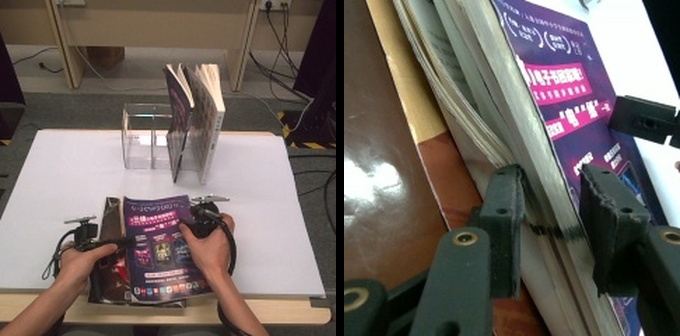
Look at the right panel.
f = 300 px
quick check: the top magazine @ x=537, y=132 or point x=612, y=255 closer to cam?
Answer:
point x=612, y=255
distance camera point x=528, y=168
[m]
Answer:
0.10 m
What is the true 3D distance from point x=570, y=250 to point x=531, y=109, in m?
Answer:
0.05 m
Measure how far point x=531, y=175 and point x=612, y=255 are from each other. [m]
Answer:
0.04 m
So how far away from us is point x=498, y=122 in this picture, in m?
Answer:
0.10 m
How far away does point x=531, y=175 sit from the point where this was shot, in m?
Answer:
0.10 m
So is point x=453, y=142 further from the camera than 0.07 m, would you say? Write 1 for yes and 0 for no.
Answer:
1
Distance from the top magazine @ x=537, y=132 to point x=453, y=142, in m?
Answer:
0.03 m
